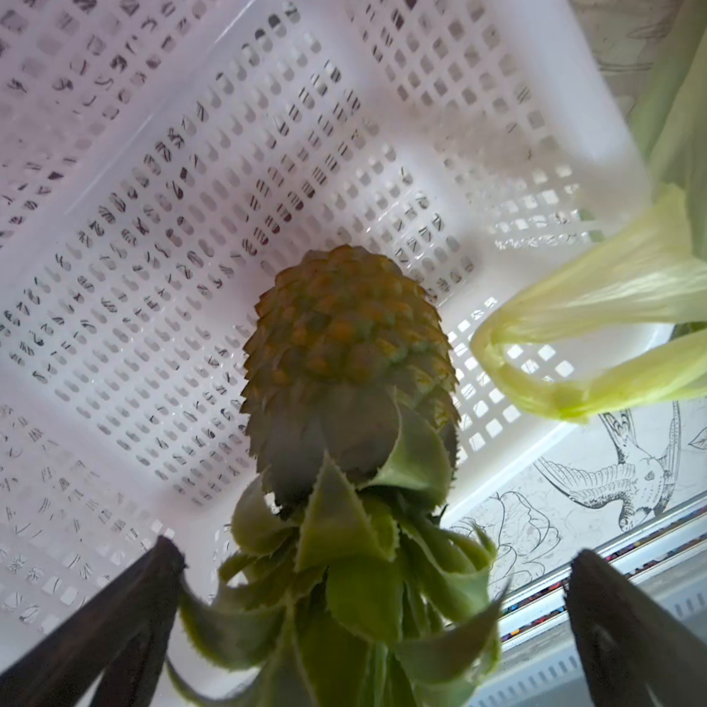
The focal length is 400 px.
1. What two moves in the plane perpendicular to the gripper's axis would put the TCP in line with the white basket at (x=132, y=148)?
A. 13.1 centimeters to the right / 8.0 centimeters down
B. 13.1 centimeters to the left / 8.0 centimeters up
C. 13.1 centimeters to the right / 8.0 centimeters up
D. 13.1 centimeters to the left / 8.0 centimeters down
B
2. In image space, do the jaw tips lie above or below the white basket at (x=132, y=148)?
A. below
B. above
A
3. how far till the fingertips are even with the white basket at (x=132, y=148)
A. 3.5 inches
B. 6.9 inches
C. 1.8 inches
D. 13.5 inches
B
